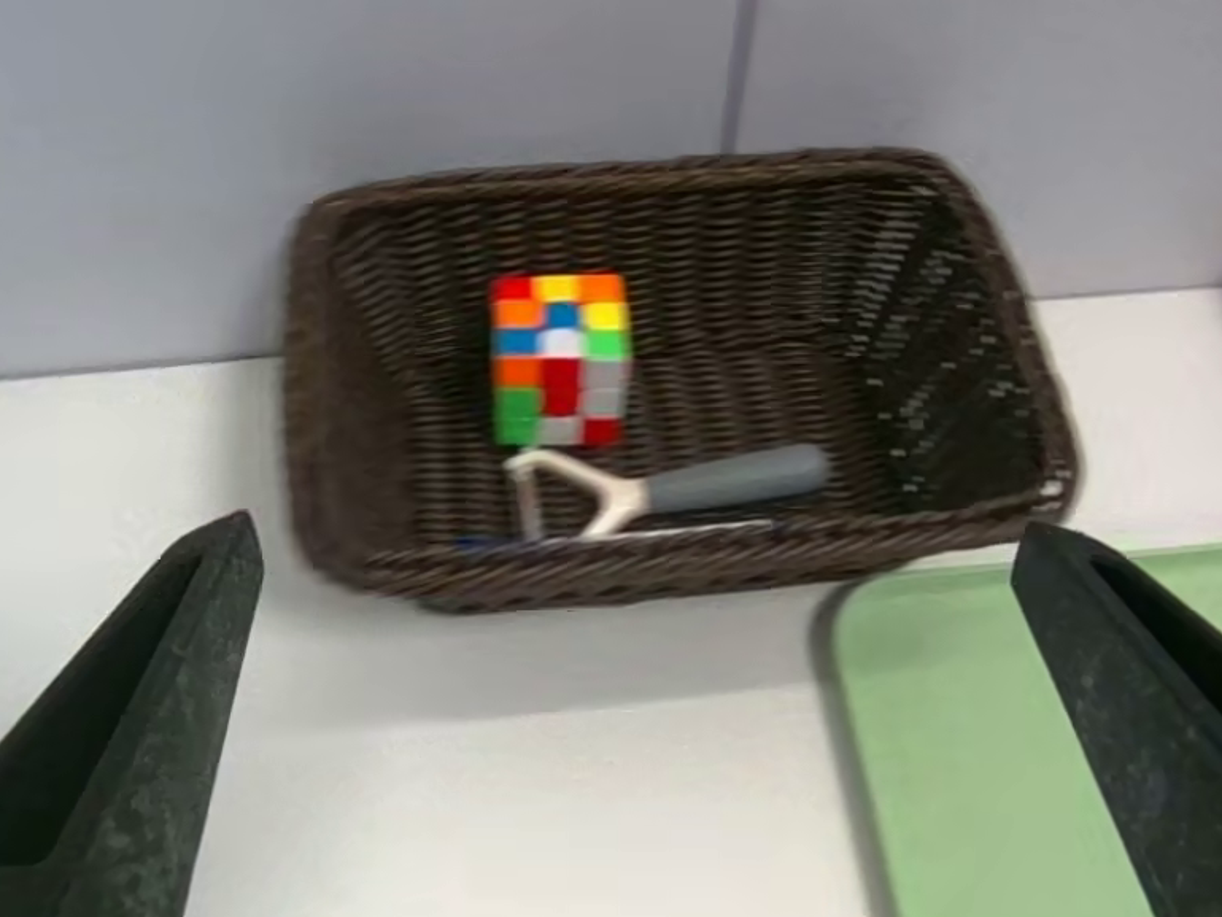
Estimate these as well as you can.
The width of the multicoloured cube is 5.8 centimetres.
From where the picture was taken, the peeler is about 45.4 centimetres away.
The distance between the lens and the multicoloured cube is 45.7 centimetres.
